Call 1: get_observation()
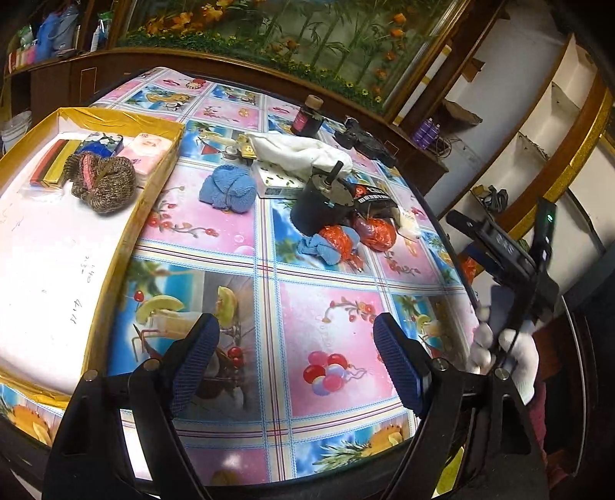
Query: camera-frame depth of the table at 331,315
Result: 0.221 m
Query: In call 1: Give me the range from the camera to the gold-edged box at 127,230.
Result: 0.137 m
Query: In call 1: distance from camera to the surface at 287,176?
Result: 0.286 m
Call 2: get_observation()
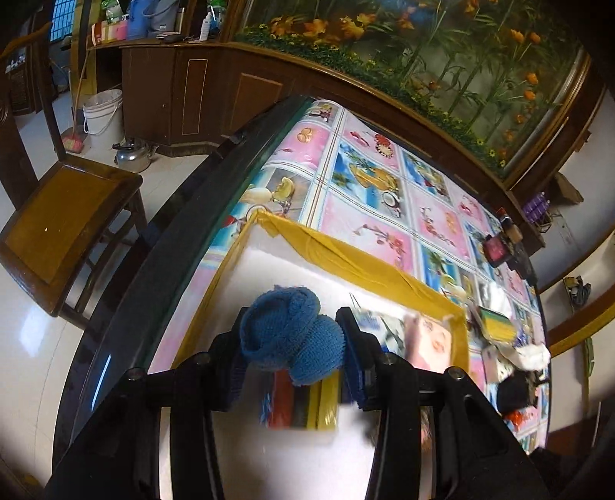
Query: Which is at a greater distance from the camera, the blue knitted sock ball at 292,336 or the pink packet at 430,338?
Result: The pink packet
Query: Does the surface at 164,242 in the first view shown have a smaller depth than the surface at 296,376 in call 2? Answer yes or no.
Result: No
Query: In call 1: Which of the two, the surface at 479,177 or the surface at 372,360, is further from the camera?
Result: The surface at 479,177
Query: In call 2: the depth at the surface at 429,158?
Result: 0.502 m
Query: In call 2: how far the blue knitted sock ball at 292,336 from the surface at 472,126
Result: 1.476 m
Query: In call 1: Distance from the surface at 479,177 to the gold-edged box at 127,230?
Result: 1.539 m
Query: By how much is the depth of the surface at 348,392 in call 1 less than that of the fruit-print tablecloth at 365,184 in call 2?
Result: 0.139 m
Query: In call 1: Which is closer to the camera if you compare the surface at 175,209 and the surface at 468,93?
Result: The surface at 175,209
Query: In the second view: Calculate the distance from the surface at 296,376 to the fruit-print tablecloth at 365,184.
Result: 0.287 m
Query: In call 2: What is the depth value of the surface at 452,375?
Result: 0.062 m
